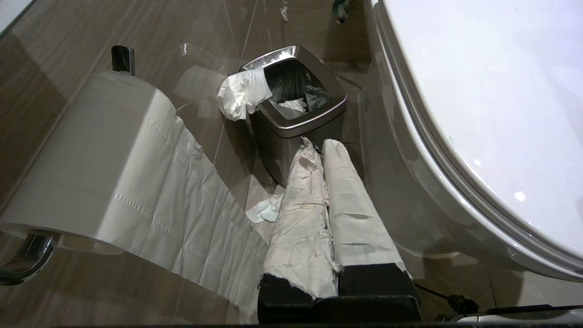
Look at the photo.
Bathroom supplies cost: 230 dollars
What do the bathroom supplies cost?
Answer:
230 dollars
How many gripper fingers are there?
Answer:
Two
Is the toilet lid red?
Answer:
No, it's white
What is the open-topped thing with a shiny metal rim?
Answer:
A waste bin
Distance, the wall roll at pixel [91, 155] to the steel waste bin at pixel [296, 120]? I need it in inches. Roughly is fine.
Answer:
17 inches
